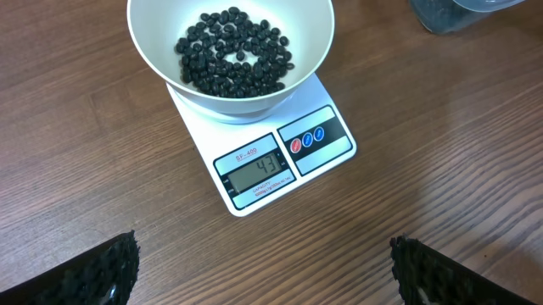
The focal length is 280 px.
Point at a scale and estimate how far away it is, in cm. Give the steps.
Pixel: (270, 148)
Opposite edges: (200, 153), (324, 88)
Apparent span = √((324 - 200)² + (153 - 88)²) = 140 px
Real span ≈ 15.0 cm
Distance from the camera = focal length × real span / apparent span = 280 × 15.0 / 140 = 30.0 cm
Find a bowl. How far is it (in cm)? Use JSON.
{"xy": [161, 18], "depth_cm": 25.0}
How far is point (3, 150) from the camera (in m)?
0.269
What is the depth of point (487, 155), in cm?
33.3
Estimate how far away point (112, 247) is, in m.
0.079
